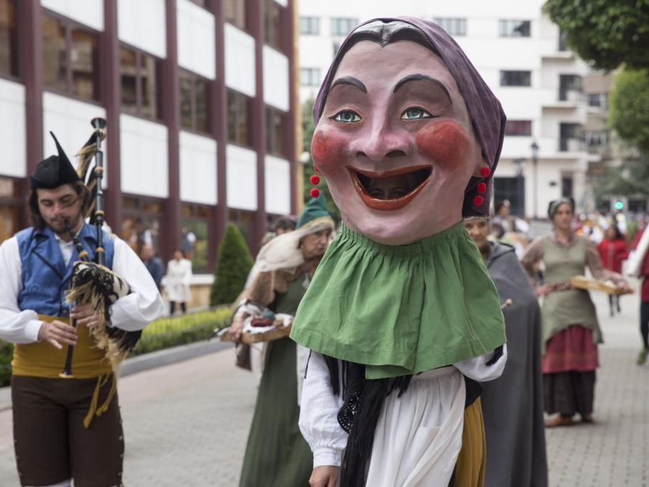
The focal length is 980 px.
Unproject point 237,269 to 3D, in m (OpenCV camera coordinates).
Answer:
(-1.69, 0.50, 18.93)

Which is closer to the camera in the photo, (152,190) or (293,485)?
(293,485)

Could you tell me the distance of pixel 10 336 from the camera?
4741 mm

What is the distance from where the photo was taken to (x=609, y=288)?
8449mm

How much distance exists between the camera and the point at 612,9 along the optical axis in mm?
11046

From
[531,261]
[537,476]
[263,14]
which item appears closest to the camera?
[537,476]

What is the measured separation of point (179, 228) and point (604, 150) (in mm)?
56954

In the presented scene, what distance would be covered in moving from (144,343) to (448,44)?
37.8 ft

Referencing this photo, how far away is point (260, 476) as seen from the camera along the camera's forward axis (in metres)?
5.49

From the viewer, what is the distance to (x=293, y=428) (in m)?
5.62

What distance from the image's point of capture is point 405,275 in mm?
3307

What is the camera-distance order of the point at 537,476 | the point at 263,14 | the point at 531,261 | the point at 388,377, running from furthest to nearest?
the point at 263,14
the point at 531,261
the point at 537,476
the point at 388,377

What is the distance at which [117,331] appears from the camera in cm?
498

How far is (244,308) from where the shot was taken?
19.8 ft

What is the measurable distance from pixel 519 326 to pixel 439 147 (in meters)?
2.25

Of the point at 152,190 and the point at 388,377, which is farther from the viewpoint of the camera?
the point at 152,190

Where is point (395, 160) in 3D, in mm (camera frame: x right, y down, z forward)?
(238, -277, 3281)

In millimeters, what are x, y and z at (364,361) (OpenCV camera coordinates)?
(132, 389, 3209)

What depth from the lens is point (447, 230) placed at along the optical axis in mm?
3414

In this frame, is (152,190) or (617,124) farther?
(617,124)

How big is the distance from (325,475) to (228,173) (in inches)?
907

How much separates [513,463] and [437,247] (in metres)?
1.71

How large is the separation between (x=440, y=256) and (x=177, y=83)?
20390 mm
